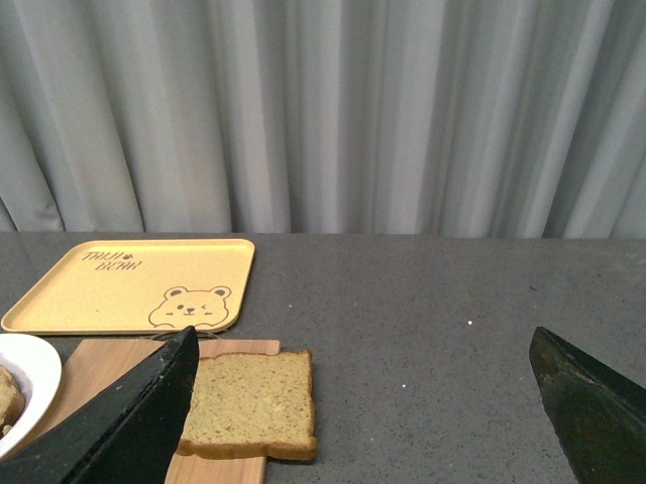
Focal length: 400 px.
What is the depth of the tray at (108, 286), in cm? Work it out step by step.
Real size ≈ 30.9 cm
Edges: (32, 288), (246, 285)
Size in pixels = √((246 − 32)² + (288 − 285)²) = 214 px
Depth = focal length × real size ÷ size in pixels = 400 × 30.9 ÷ 214 = 57.8 cm
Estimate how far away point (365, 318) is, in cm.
53.3
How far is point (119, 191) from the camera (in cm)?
70.1
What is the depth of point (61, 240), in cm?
72.6
